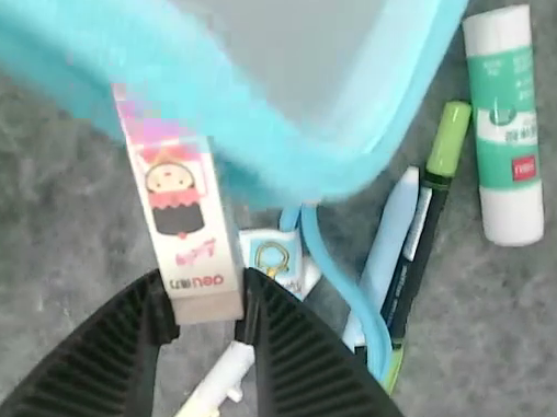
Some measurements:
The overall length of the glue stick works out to 0.08 m.
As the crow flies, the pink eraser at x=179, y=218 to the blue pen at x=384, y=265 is 0.11 m.
